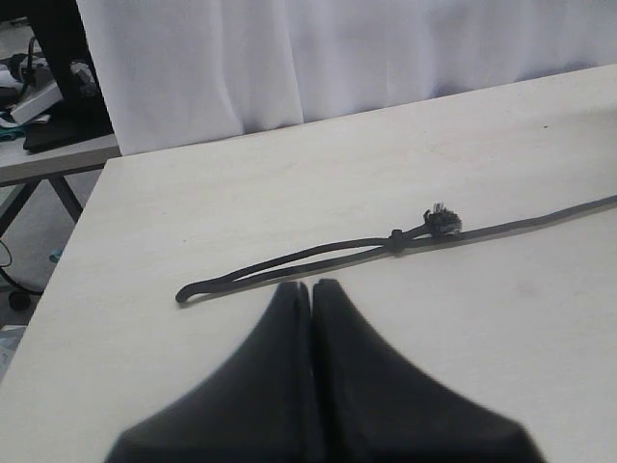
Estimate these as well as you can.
> Less than 10 inches from the camera: is that where the point at (218,258) is?
Nope
> the point at (292,188) further than 38 inches from cam
Nope
> From the camera's point of view, which is nearer: the point at (67,325) or the point at (54,239)?
Looking at the point at (67,325) and the point at (54,239), the camera sits closer to the point at (67,325).
> Which is nearest the camera out of the point at (233,207) and the point at (549,67)?
Of the point at (233,207) and the point at (549,67), the shallower in depth is the point at (233,207).
> How much distance lies between the point at (233,207) and the point at (67,325), point to point?
Going straight from the point at (233,207) to the point at (67,325) covers 7.8 inches.
> Estimate depth: the point at (177,350).
Along the camera's viewing axis, the point at (177,350) is 14.5 inches out.
> Distance between the point at (54,239) and the point at (218,258) please
The distance separating the point at (54,239) and the point at (218,258) is roughly 65.9 inches.
